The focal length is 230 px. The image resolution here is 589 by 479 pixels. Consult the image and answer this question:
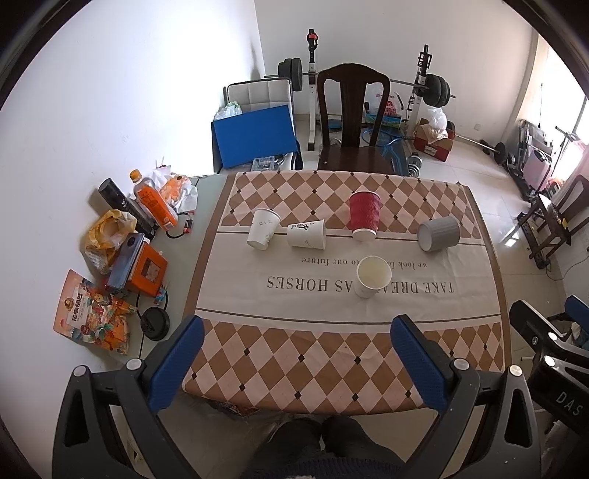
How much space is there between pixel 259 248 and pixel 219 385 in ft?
1.174

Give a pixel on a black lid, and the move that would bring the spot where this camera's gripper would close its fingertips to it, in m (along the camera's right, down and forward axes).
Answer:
(155, 323), offset (-0.364, 0.155, 0.351)

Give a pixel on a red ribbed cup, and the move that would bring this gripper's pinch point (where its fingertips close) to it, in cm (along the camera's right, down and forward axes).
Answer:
(364, 216), offset (17.1, -11.7, 41.1)

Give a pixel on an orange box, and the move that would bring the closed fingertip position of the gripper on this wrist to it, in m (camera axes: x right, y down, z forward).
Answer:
[147,271], offset (-0.391, 0.021, 0.374)

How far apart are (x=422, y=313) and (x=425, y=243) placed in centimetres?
18.3

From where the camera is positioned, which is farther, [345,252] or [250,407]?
[345,252]

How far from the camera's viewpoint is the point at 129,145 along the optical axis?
52.7 centimetres

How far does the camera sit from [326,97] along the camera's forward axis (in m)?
1.973

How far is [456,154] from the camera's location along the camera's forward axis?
6.217 feet

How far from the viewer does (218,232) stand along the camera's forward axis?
633mm

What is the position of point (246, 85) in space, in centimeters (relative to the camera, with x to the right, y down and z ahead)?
(-30.4, -100.3, 108.9)

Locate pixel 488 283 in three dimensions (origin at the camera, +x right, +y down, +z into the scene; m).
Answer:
(0.566, 0.098, 0.482)

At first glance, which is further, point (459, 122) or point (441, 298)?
point (459, 122)

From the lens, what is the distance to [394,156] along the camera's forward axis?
1.641 meters

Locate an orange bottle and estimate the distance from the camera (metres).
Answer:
[153,201], 0.540 metres

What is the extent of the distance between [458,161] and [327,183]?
212.6 centimetres

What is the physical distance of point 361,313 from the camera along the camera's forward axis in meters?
0.491

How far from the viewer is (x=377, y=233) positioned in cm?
59.5

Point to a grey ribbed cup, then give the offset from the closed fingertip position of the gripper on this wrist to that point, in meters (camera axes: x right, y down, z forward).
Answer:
(439, 233), offset (0.365, -0.078, 0.363)

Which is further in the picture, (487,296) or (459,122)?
(459,122)

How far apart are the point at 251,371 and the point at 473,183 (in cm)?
240.3

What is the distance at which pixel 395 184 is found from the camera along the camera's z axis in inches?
26.81

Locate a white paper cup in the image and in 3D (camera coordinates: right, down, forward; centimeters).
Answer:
(373, 276), at (16.4, 5.7, 46.2)
